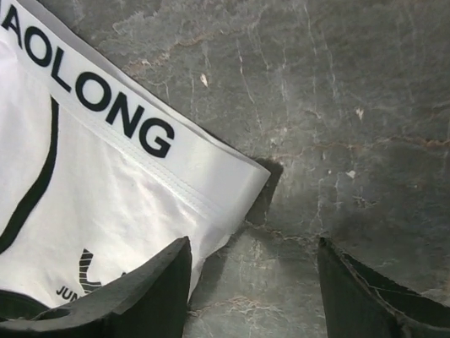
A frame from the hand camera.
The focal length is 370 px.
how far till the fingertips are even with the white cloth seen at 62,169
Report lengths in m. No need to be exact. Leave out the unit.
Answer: 0.07
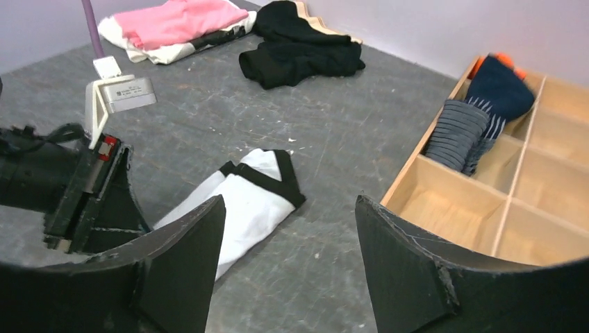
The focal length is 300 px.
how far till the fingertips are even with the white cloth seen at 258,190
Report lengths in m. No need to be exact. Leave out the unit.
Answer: 0.12
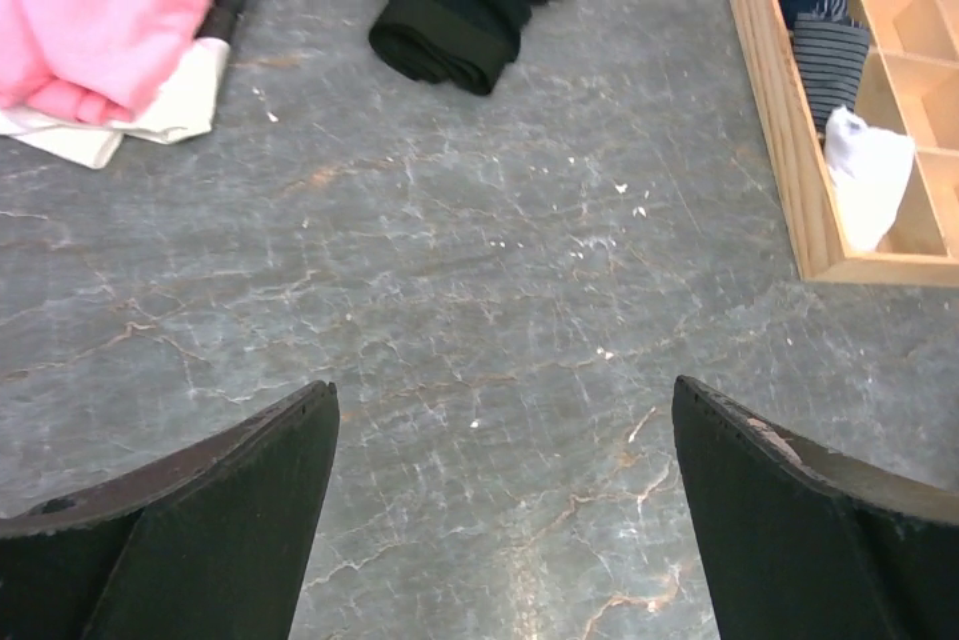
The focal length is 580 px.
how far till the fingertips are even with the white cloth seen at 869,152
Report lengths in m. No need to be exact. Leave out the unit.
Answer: 0.30
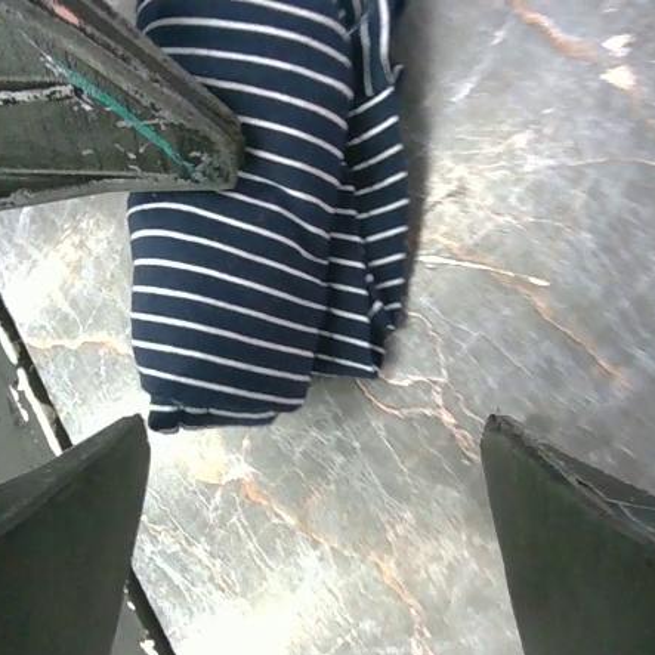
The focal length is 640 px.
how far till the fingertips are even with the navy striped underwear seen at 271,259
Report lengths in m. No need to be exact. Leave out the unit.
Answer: 0.03
